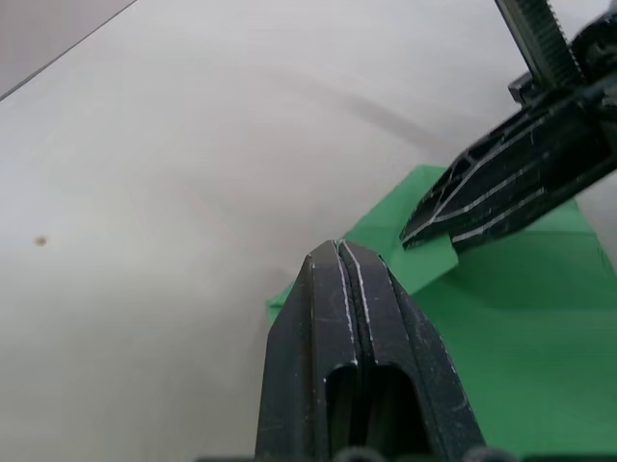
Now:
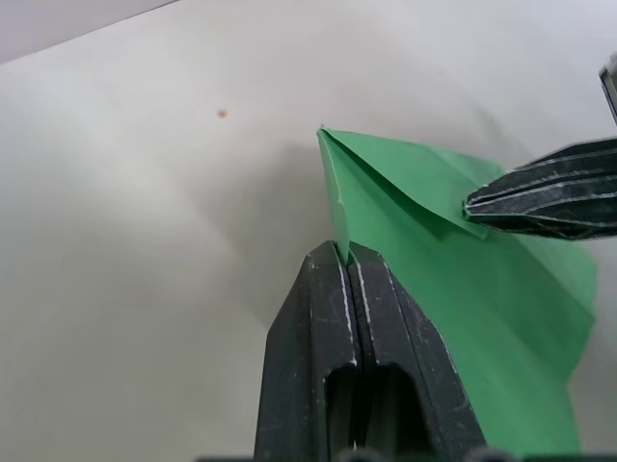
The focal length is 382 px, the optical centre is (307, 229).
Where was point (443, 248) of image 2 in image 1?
hidden
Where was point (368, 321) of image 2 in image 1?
on the gripper
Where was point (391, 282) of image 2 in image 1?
on the gripper
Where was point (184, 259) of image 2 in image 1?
[26, 444]
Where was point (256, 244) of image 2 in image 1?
[118, 383]
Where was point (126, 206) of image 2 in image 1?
out of view
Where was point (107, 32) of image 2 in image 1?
out of view
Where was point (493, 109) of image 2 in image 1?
[368, 100]
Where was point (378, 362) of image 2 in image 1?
on the gripper
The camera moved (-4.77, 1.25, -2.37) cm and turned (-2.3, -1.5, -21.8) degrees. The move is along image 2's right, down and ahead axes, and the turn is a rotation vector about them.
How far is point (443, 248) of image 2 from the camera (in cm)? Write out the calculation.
In image 1: hidden, so can't triangulate
Estimated depth ≈ 14.0 cm
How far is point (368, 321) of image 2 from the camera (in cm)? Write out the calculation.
In image 1: it moves with the camera, so can't triangulate
Estimated depth ≈ 6.3 cm
